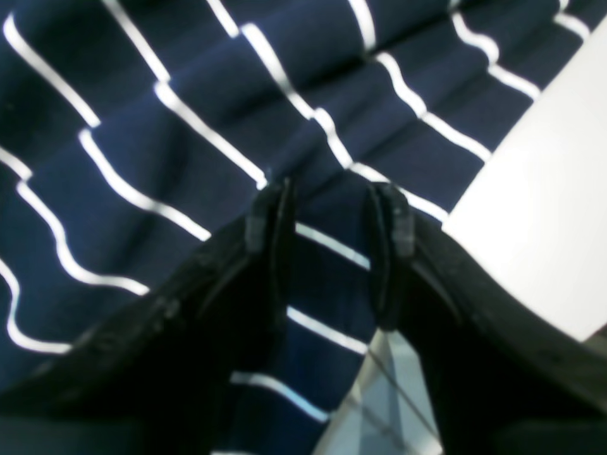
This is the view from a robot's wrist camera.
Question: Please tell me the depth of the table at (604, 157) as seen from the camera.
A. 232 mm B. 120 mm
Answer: B. 120 mm

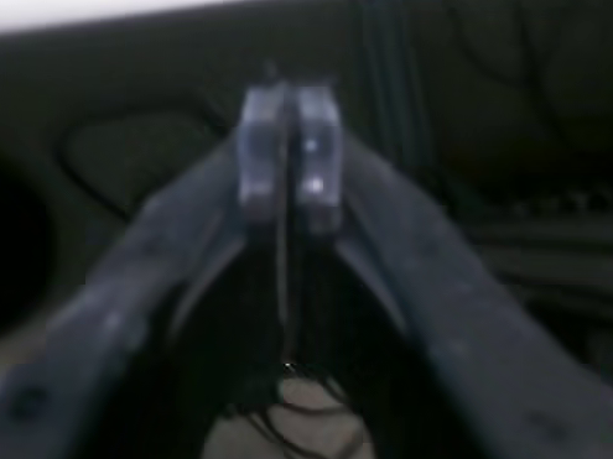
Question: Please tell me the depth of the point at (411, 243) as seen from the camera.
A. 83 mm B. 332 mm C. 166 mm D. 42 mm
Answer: A. 83 mm

